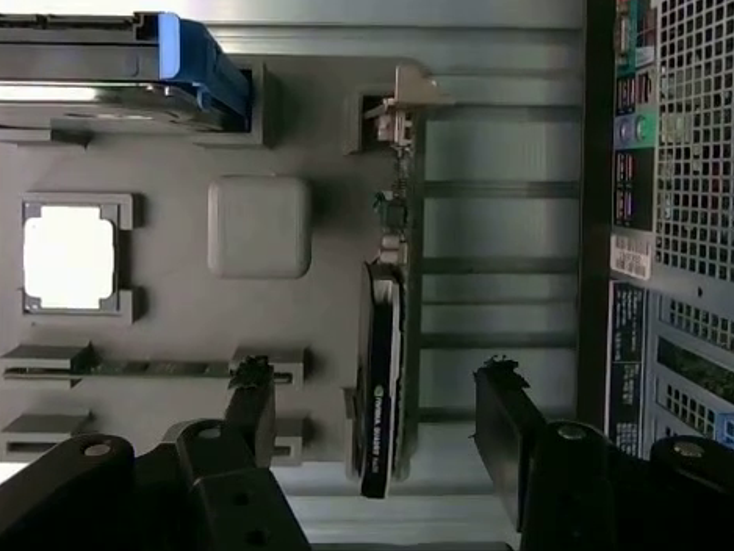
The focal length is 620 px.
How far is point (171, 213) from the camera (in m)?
0.311
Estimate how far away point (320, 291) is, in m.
0.316
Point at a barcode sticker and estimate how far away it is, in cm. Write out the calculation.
Pixel: (629, 251)
Edge pixels: (631, 237), (631, 276)
Apparent size = 276 - 237 = 39 px
Actual size ≈ 1.8 cm
Depth = focal length × actual size / apparent size = 620 × 1.8 / 39 = 28.6 cm
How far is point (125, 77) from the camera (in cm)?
16.1
